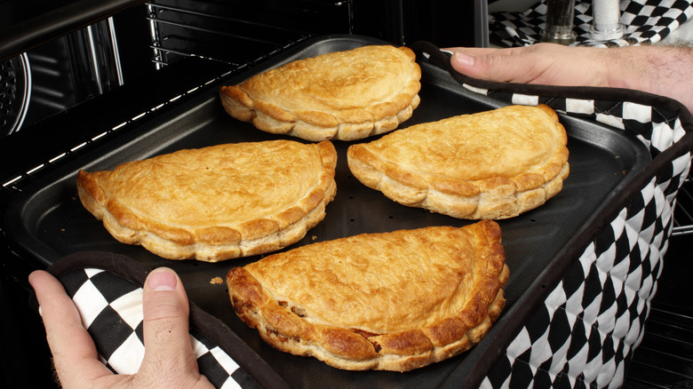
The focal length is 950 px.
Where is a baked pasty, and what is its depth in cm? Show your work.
Location: (378, 295)
Opposite edges: (234, 308), (504, 284)
Span in pixels = sqrt((504 - 234)^2 + (308 - 284)^2) = 271 px
True span ≈ 16.0 cm
Distance = focal length * true span / span in pixels = 950 * 16.0 / 271 = 56.1 cm
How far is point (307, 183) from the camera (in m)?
0.661
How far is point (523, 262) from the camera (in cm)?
63.0
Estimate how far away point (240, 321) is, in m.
0.579
